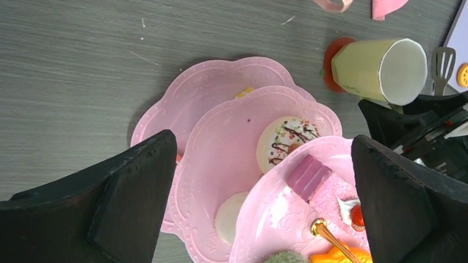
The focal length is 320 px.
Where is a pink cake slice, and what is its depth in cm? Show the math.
Pixel: (311, 173)
Opposite edges: (296, 192), (319, 162)
Size in pixels = √((319 − 296)² + (192 − 162)²) = 38 px
Real size ≈ 2.5 cm
Distance from the camera = focal length × real size ÷ size in pixels = 320 × 2.5 ÷ 38 = 21.1 cm
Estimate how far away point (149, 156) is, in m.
0.115
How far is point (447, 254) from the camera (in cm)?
7.1
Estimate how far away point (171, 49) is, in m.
0.377
